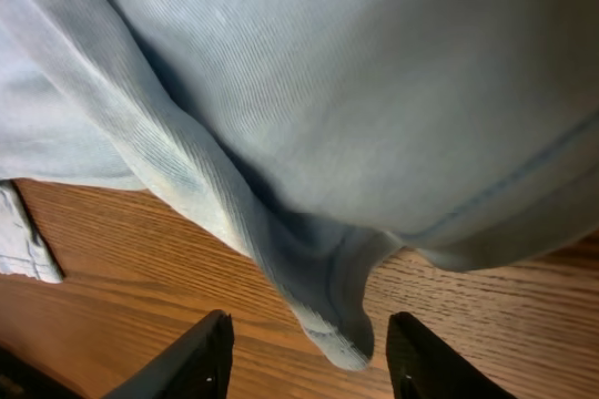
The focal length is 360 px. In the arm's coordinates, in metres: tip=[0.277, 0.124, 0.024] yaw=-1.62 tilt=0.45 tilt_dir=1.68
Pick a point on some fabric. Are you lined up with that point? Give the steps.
Fabric: pixel (367, 82)
Where the gripper would land: (314, 319)
Error right in the picture: about 0.002 m
Error up in the picture: about 0.058 m
Picture right, in the arm's axes = (cos(yaw), sin(yaw)) = (cos(-1.62), sin(-1.62)) = (-0.049, -0.999)
Picture up, in the arm's axes = (-sin(yaw), cos(yaw)) = (0.999, -0.049)
Move = error right * picture right + error up * picture up = 0.002 * (-0.049, -0.999) + 0.058 * (0.999, -0.049) = (0.058, -0.005) m
Target = tip + move = (0.277, 0.124) + (0.058, -0.005) = (0.335, 0.119) m
Length of the move = sqrt(0.058^2 + (-0.005)^2) = 0.058 m
Lined up (within 0.02 m)? 0.058 >= 0.02, so no
